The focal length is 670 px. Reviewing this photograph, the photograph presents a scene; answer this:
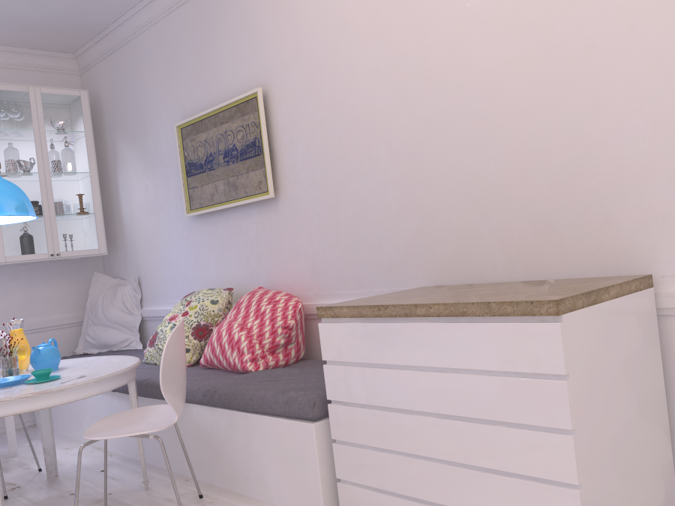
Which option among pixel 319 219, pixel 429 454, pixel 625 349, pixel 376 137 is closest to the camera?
pixel 625 349

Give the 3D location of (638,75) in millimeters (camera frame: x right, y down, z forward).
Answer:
(1050, -620, 2302)

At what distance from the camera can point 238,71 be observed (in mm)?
4019

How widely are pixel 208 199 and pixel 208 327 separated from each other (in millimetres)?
846

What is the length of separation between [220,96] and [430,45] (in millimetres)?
1680

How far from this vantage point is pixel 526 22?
2.60 m

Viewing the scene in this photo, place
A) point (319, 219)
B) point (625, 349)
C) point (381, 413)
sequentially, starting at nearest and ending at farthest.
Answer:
point (625, 349) < point (381, 413) < point (319, 219)

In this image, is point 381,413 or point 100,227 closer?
point 381,413

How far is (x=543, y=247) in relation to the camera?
2.63m

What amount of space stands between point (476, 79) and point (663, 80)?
0.77 meters

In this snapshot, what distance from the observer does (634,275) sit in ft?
7.61

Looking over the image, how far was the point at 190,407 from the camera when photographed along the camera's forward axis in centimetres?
330

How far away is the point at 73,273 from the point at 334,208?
2.97 meters

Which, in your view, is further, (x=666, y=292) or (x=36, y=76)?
(x=36, y=76)

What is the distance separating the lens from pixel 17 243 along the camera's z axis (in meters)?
4.86

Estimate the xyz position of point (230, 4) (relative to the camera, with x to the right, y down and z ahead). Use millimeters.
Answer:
(-642, -1496, 4019)

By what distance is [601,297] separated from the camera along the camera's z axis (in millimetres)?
2019

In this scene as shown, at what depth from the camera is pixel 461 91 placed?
2.85 meters

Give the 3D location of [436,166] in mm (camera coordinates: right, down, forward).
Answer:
(447, -388, 2985)

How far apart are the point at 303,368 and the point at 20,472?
6.10 feet

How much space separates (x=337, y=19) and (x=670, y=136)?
1.78 meters

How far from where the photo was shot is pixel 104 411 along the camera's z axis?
4075 mm

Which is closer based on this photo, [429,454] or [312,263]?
[429,454]
